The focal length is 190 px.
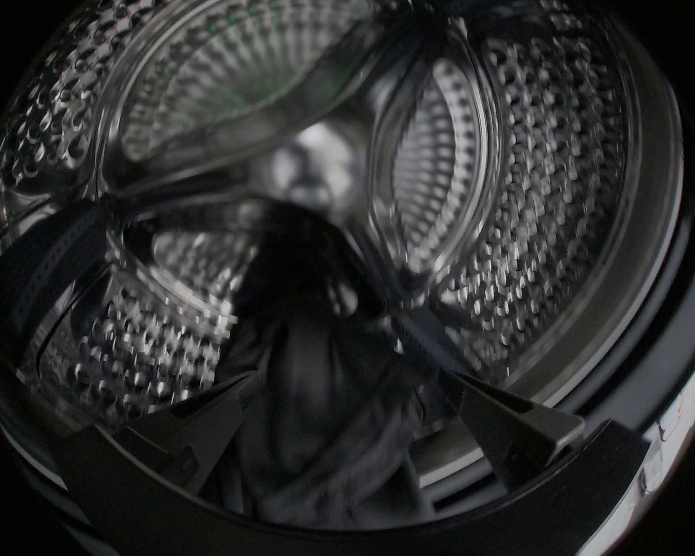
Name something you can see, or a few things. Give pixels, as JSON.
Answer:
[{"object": "perforated steel drum", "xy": [522, 181]}]

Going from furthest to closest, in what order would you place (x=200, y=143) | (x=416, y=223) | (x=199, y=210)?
(x=416, y=223), (x=199, y=210), (x=200, y=143)

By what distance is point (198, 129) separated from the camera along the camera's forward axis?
10.9 centimetres

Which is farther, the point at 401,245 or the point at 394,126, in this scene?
the point at 401,245

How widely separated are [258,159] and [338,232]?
107 millimetres

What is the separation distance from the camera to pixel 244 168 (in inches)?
5.40

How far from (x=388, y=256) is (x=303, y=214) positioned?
115mm

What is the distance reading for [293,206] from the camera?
170 mm

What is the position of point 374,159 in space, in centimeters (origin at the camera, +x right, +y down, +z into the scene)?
(2.6, -11.0, 15.6)

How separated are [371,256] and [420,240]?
84mm

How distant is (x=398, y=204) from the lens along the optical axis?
202 mm

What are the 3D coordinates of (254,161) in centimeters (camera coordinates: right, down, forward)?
(-7.9, -9.9, 13.6)

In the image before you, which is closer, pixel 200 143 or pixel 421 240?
pixel 200 143

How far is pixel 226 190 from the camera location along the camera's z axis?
0.144 m

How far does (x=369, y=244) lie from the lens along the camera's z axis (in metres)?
0.215

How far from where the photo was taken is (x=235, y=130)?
0.117m

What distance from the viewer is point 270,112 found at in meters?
0.116

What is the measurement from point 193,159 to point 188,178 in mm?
19
